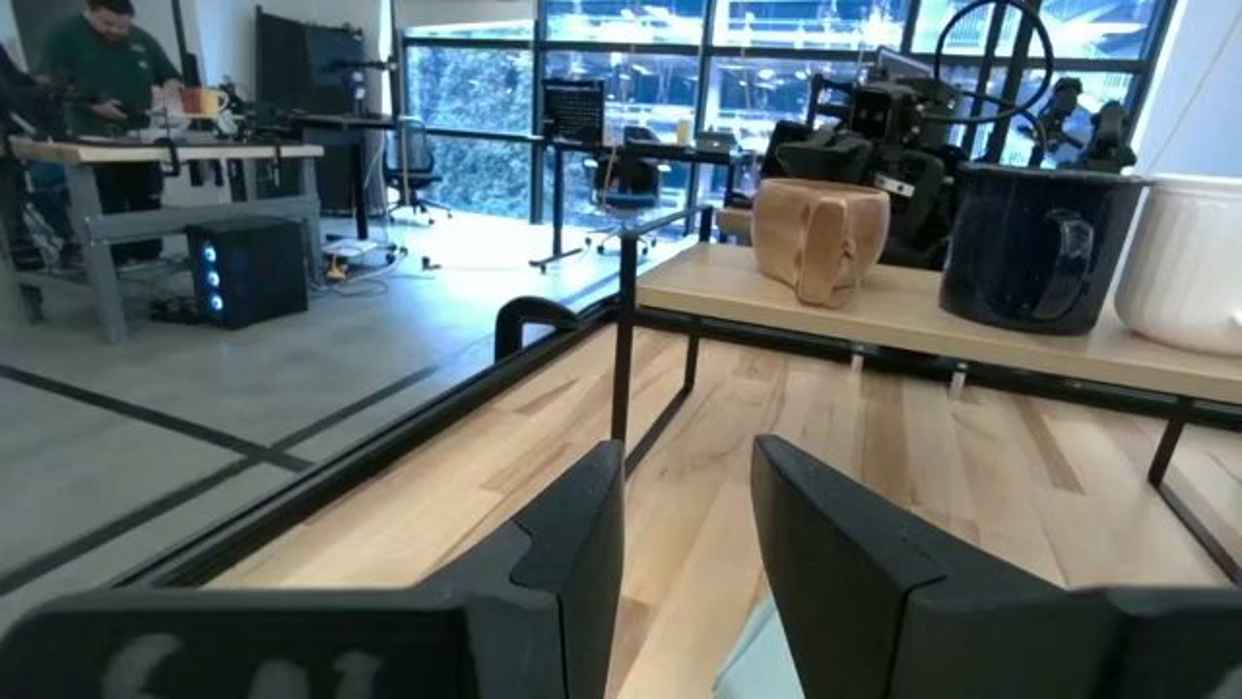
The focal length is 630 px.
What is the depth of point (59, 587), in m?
1.372
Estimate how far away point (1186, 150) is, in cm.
309.2
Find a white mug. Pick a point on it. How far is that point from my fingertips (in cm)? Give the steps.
Where the fingertips would meet: at (685, 466), depth ≈ 11.0 cm
White mug: at (1188, 263), depth ≈ 30.8 cm
Ahead = object depth − fingertip depth = 30.8 − 11.0 = 19.8 cm
Right of the fingertips ≈ 26.8 cm
Down from the fingertips ≈ -6.5 cm
Total distance = √(ahead² + right² + down²) = √(19.8² + 26.8² + (-6.5)²) = 33.9 cm
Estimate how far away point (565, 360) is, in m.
0.685
